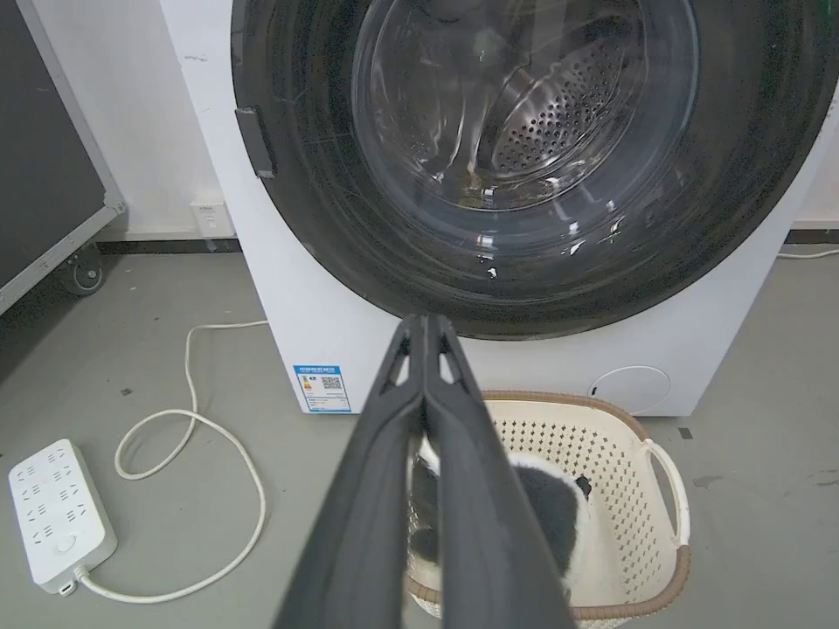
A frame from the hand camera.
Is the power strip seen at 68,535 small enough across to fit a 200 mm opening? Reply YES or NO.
YES

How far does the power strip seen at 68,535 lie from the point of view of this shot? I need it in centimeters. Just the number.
54.9

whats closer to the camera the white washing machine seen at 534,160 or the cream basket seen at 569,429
white washing machine

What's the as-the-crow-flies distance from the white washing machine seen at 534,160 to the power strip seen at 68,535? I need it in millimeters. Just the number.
755

